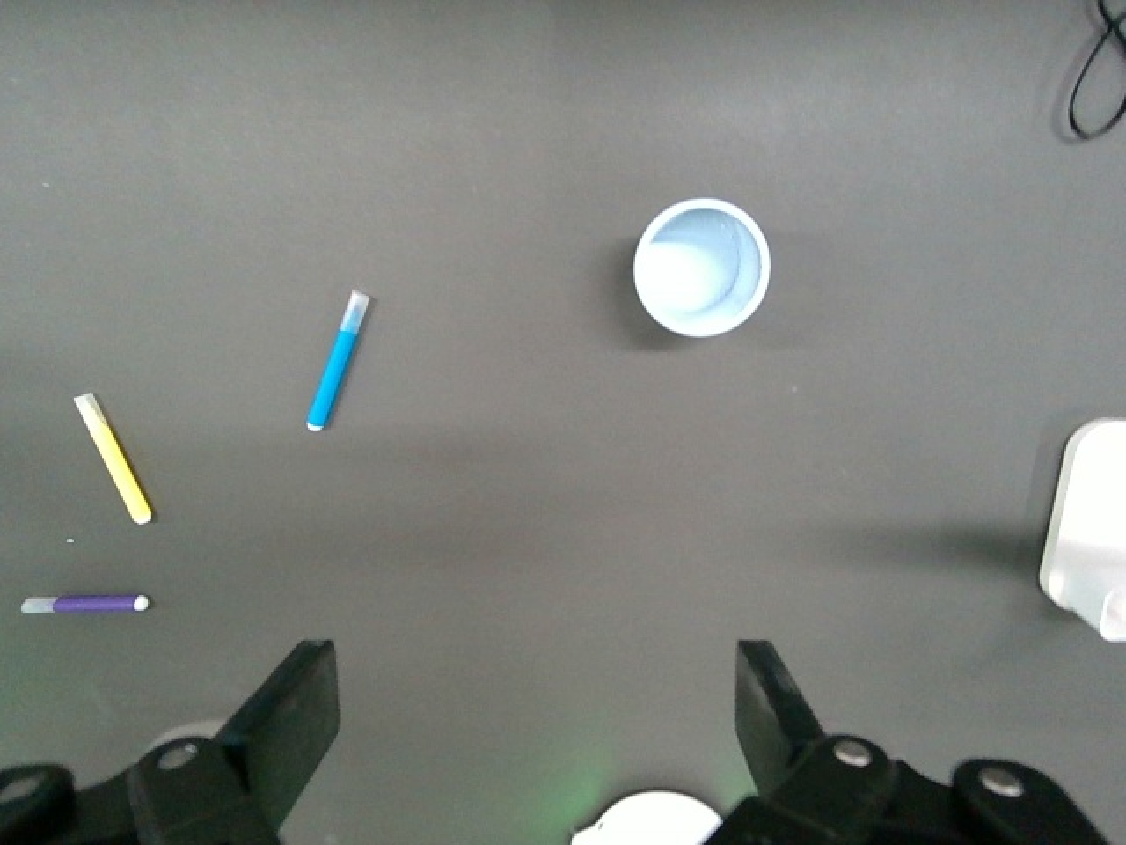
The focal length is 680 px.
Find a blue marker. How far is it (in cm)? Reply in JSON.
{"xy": [358, 303], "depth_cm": 58.4}
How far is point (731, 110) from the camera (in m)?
0.52
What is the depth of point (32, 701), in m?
0.75
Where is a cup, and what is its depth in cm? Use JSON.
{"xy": [701, 259], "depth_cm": 53.7}
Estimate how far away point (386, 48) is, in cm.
52.6
